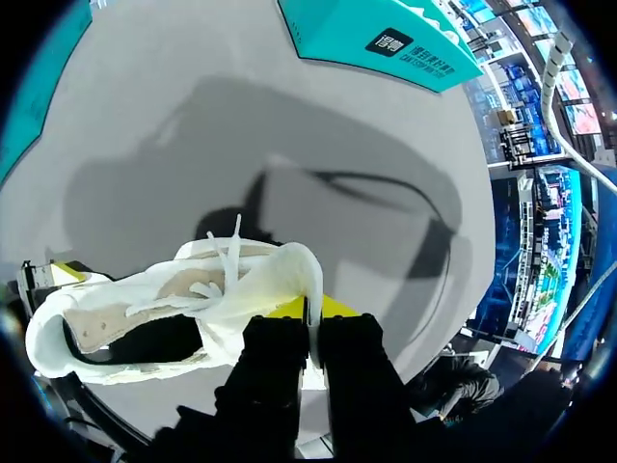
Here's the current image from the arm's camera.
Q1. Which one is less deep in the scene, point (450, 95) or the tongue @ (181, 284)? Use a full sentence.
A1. Looking at point (450, 95) and the tongue @ (181, 284), what sits nearer the lens is the tongue @ (181, 284).

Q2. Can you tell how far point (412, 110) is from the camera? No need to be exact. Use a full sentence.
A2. The camera sees point (412, 110) at a depth of 29 cm.

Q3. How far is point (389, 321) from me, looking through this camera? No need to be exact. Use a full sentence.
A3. The photo places point (389, 321) at a depth of 27 cm.

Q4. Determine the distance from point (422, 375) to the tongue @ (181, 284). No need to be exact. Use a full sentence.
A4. From point (422, 375) to the tongue @ (181, 284) it is 142 cm.

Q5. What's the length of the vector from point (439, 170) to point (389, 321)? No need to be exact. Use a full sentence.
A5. The straight-line distance between point (439, 170) and point (389, 321) is 28 cm.

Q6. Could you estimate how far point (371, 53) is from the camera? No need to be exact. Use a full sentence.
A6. The photo places point (371, 53) at a depth of 21 cm.

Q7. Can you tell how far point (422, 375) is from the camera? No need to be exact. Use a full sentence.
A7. Point (422, 375) has a depth from the camera of 87 cm.

